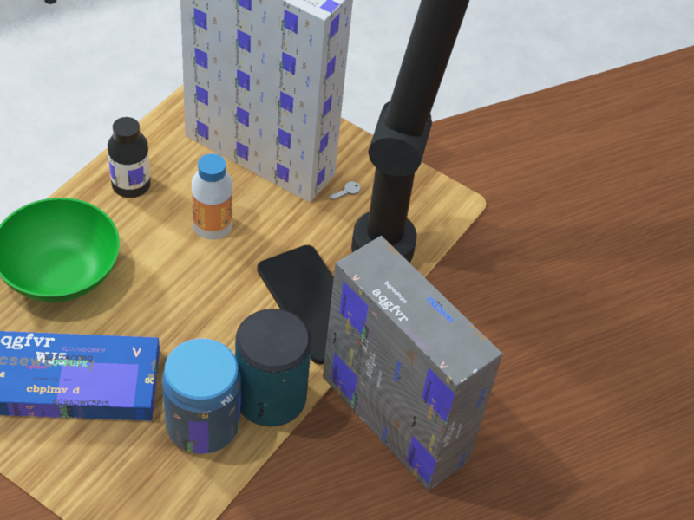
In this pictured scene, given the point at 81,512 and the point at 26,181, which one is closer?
the point at 81,512

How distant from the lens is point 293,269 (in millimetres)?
1383

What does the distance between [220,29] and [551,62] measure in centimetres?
157.5

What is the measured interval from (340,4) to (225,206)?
0.265 metres

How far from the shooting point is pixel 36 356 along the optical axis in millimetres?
1266

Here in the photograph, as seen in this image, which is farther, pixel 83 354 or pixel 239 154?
pixel 239 154

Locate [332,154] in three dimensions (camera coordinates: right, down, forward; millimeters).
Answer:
(-17, -122, 1444)

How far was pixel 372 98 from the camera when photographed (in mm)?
2669

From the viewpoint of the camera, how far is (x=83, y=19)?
9.029 feet

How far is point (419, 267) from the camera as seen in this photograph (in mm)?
1409

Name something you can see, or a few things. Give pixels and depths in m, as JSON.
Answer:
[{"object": "box", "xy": [408, 361], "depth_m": 1.133}, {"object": "bottle", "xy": [128, 159], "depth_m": 1.388}]

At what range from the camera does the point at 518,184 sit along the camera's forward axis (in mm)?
1502

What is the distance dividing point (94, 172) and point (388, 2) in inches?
60.71

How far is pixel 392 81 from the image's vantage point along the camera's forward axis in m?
2.705

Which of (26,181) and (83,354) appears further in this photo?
(26,181)

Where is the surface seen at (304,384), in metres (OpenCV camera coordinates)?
(-0.042, 0.124, 1.237)

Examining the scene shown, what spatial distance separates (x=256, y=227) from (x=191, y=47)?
21.5cm

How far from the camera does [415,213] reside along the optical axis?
145.8 centimetres
